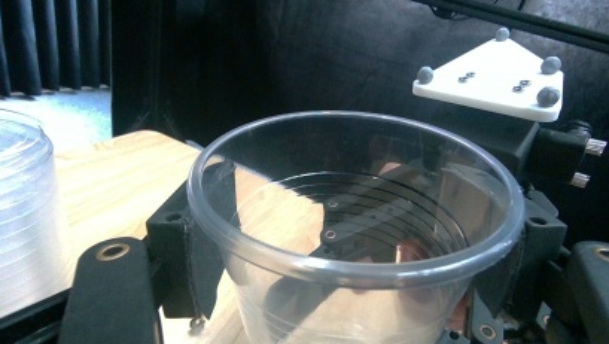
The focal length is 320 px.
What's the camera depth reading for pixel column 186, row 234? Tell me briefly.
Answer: Depth: 74 millimetres.
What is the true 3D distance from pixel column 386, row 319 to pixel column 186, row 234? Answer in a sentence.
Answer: That's roughly 47 millimetres.
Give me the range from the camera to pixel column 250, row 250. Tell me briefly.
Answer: Looks like 61 millimetres.
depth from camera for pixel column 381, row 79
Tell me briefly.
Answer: Estimated at 1149 millimetres.
